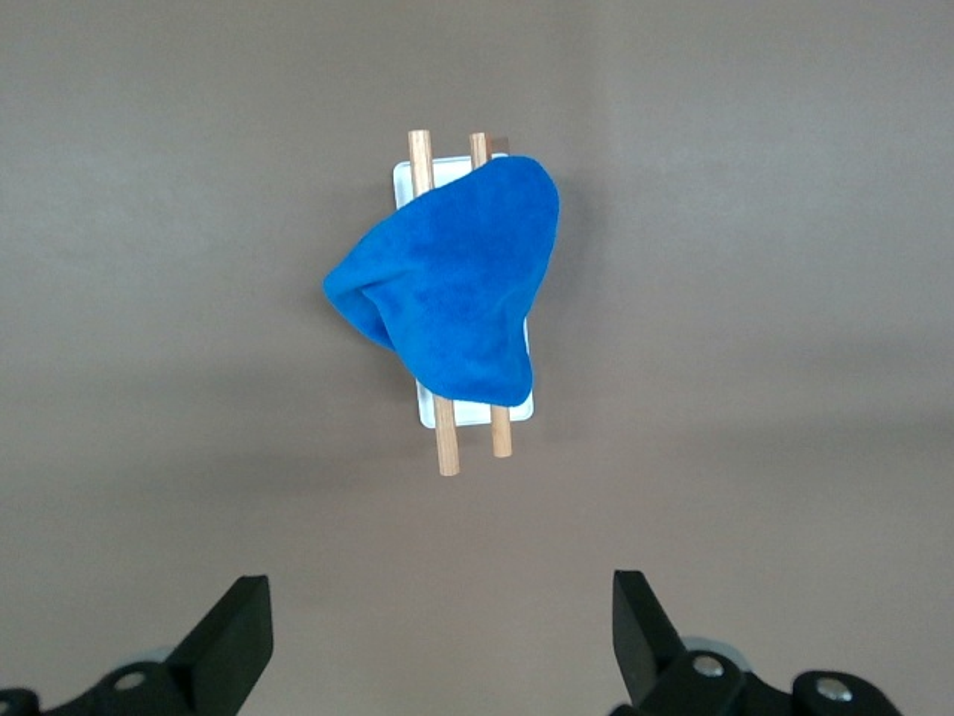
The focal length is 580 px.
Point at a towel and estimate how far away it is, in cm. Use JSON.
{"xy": [438, 284], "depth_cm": 38.4}
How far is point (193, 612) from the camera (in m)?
0.577
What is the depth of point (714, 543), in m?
0.572
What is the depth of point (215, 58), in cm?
49.2
